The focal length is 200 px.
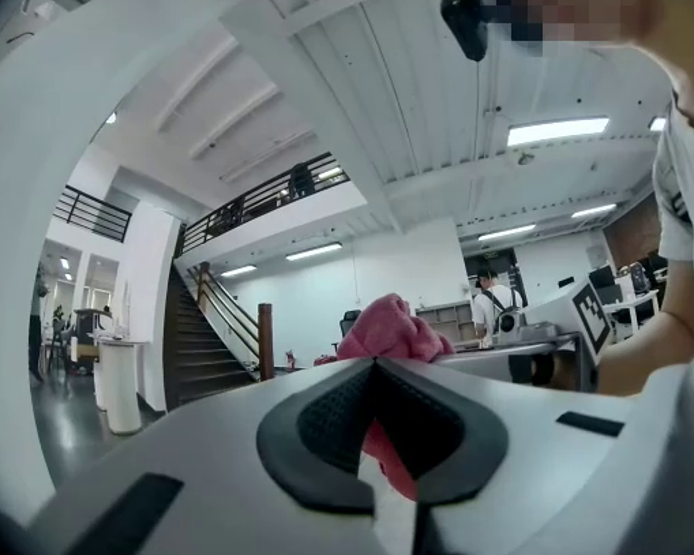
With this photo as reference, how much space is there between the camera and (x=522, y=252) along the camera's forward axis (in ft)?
13.406

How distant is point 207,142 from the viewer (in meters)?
3.987

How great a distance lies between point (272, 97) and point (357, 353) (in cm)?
483.7

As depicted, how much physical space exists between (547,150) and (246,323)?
5.038 meters

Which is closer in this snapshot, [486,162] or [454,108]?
[454,108]

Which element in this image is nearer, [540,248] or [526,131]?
[526,131]

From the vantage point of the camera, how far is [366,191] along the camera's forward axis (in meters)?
2.294

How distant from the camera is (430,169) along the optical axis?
7.250 feet

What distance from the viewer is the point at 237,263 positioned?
14.558ft

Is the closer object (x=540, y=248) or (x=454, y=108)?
(x=454, y=108)

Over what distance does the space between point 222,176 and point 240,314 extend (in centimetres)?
420.6

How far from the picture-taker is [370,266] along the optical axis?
12.046 ft

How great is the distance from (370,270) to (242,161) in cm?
435.2

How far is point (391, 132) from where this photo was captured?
170.9cm

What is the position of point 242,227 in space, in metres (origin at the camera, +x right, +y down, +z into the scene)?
(-1.891, -0.876, 3.473)

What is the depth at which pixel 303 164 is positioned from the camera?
131.59 inches

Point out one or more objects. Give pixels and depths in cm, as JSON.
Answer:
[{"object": "cloth", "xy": [390, 334], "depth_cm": 12.4}]

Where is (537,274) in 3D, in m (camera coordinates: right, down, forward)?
(4.730, 0.001, 3.862)
